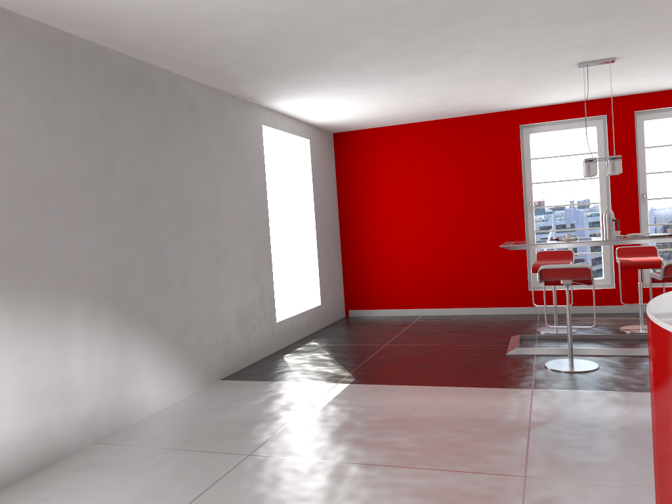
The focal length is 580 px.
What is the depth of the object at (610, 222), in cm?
528.7
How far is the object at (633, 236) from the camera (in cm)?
521.3
